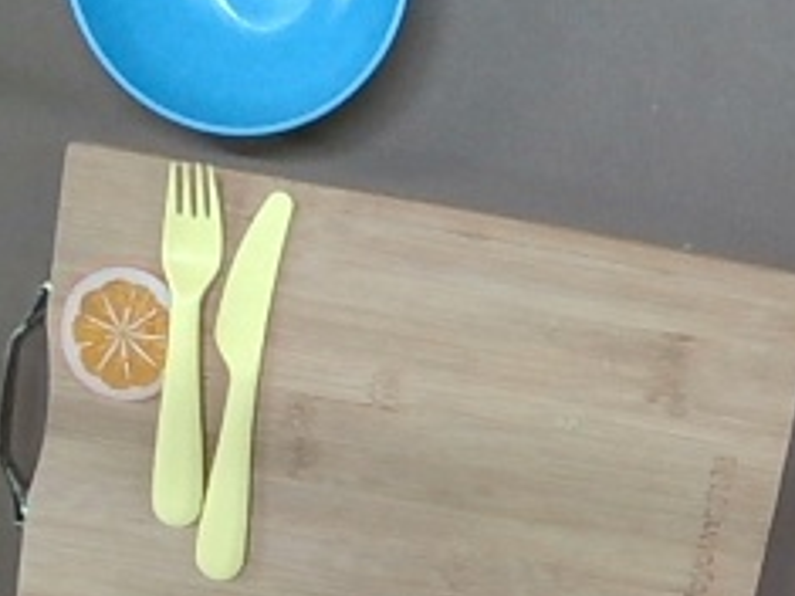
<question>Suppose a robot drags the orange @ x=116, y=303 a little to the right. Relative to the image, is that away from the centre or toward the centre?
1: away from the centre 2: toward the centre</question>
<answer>2</answer>
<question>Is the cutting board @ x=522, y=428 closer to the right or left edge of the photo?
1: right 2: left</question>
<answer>1</answer>
